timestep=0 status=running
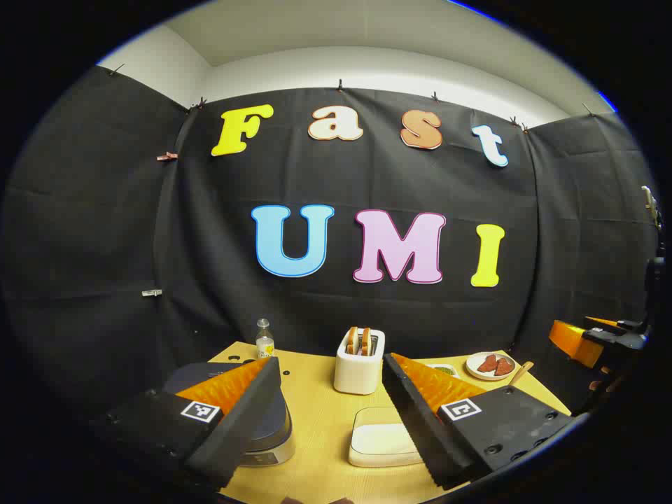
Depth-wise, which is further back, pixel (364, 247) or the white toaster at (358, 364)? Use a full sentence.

In this photo, of pixel (364, 247) and the white toaster at (358, 364), the more distant one is pixel (364, 247).

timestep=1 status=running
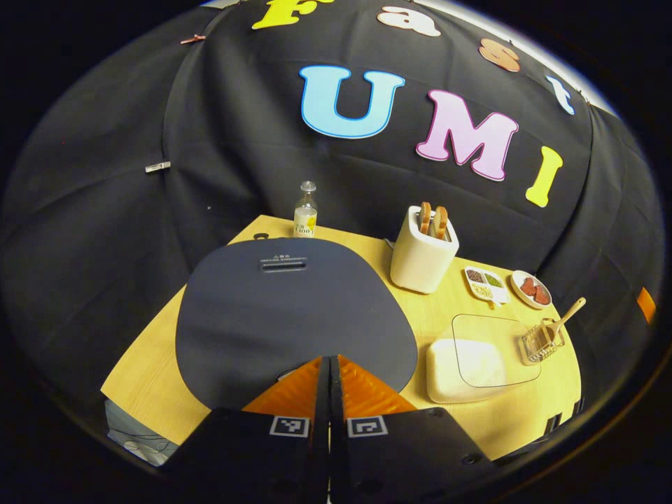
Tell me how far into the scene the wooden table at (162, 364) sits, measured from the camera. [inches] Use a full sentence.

The depth of the wooden table at (162, 364) is 9.7 in.

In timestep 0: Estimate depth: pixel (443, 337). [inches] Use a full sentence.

Looking through the camera, pixel (443, 337) is about 32.1 in away.

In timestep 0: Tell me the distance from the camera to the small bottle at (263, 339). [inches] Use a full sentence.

The camera sees the small bottle at (263, 339) at a depth of 27.5 in.

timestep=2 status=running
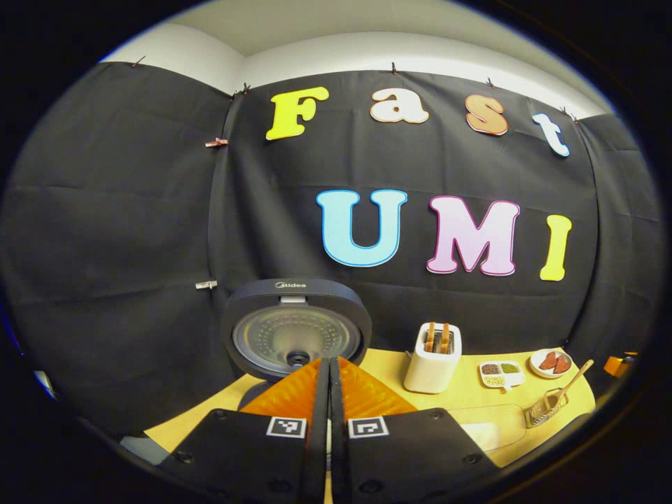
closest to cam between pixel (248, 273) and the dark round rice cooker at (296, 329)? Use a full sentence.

From the camera's viewpoint, the closer of pixel (248, 273) and the dark round rice cooker at (296, 329) is the dark round rice cooker at (296, 329).

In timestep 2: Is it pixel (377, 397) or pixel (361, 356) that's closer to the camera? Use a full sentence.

Checking pixel (377, 397) against pixel (361, 356), the one with less depth is pixel (377, 397).

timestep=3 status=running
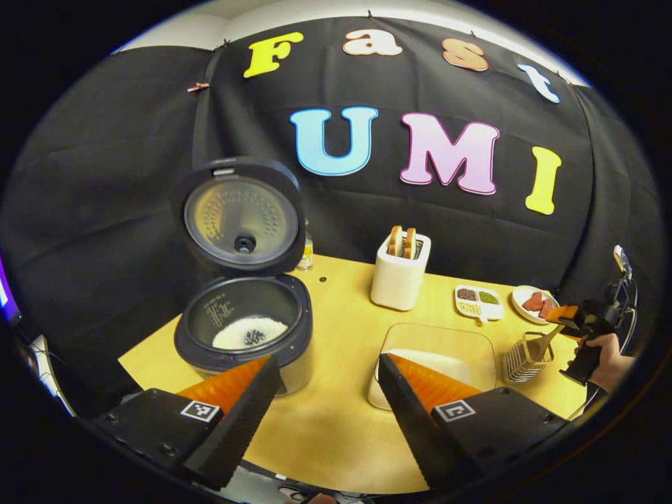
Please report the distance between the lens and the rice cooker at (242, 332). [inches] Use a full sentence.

The rice cooker at (242, 332) appears at a camera distance of 15.9 in.

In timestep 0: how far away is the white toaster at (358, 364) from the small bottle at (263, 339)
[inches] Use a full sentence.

The white toaster at (358, 364) lies at a distance from the small bottle at (263, 339) of about 14.2 in.

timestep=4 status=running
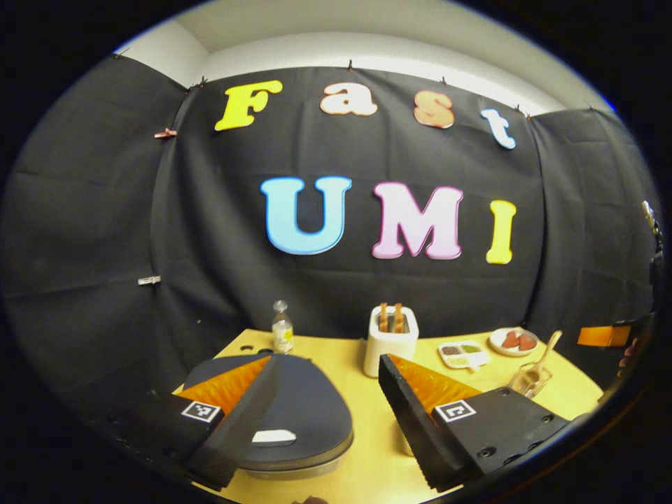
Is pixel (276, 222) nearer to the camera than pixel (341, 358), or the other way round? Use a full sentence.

Comparing how far pixel (341, 358) and pixel (276, 222) are from the camera, the nearer is pixel (341, 358).

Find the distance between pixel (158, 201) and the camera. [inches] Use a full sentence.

The image puts pixel (158, 201) at a depth of 28.7 in.

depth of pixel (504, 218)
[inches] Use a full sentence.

From the viewpoint of this photo, pixel (504, 218) is 29.9 in away.

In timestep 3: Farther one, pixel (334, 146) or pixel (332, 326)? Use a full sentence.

Of pixel (334, 146) and pixel (332, 326), the one with the larger depth is pixel (334, 146).

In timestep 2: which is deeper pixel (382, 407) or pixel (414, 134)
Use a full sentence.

Between pixel (382, 407) and pixel (414, 134), the one lying at greater depth is pixel (414, 134).

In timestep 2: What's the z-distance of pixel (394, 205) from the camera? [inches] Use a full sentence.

Pixel (394, 205) has a depth from the camera of 30.6 in.

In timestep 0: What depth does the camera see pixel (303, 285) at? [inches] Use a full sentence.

The image puts pixel (303, 285) at a depth of 34.0 in.

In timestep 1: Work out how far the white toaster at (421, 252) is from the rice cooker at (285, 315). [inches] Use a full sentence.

The estimated distance from the rice cooker at (285, 315) to the white toaster at (421, 252) is 15.1 in.

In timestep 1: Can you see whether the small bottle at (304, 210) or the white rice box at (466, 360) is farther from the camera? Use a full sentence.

Comparing how far the small bottle at (304, 210) and the white rice box at (466, 360) are from the camera, the farther is the small bottle.

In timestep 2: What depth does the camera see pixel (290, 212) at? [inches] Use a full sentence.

In camera coordinates, pixel (290, 212) has a depth of 35.2 in.

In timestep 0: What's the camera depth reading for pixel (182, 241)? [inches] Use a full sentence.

Seen from the camera, pixel (182, 241) lies at a depth of 34.7 in.

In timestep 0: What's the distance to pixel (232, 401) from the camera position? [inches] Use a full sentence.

In camera coordinates, pixel (232, 401) has a depth of 2.8 in.

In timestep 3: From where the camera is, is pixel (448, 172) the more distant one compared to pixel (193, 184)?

yes

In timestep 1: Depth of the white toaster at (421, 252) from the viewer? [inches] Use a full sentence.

From where the picture was taken, the white toaster at (421, 252) is about 18.8 in away.

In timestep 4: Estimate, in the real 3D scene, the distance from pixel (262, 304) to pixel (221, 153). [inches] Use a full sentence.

Measured point to point, pixel (262, 304) and pixel (221, 153) are 29.5 in apart.

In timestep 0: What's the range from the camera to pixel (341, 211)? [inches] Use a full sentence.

Seen from the camera, pixel (341, 211) lies at a depth of 33.8 in.

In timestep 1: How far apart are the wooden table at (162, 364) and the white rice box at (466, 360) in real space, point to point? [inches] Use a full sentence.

The wooden table at (162, 364) and the white rice box at (466, 360) are 21.8 in apart.

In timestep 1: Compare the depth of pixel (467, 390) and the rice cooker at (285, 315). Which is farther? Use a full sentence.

Of pixel (467, 390) and the rice cooker at (285, 315), the one sitting further away is pixel (467, 390).

